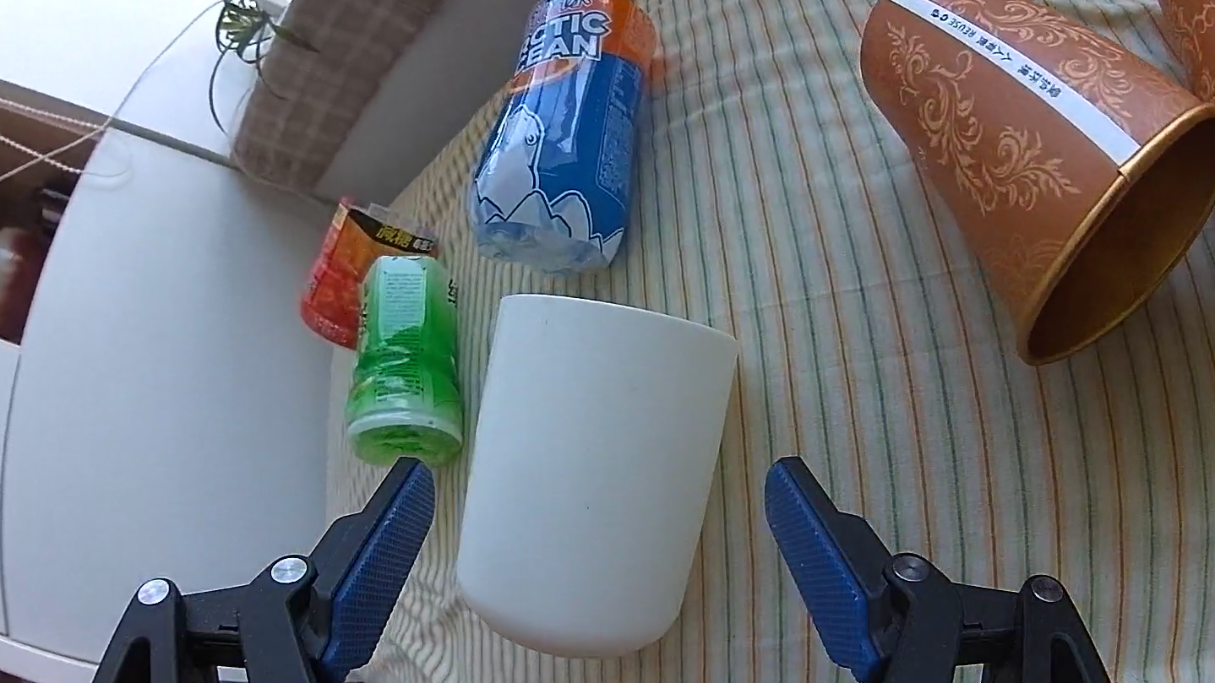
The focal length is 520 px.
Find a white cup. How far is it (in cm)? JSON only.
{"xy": [602, 409], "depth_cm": 11.5}
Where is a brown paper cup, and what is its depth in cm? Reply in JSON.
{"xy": [1021, 135], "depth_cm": 6.1}
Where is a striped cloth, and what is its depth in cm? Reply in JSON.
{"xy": [819, 192], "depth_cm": 15.5}
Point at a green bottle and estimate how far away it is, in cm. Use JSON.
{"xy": [405, 394], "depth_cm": 24.6}
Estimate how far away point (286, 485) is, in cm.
47.4
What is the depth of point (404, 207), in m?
0.438
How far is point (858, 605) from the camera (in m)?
0.063
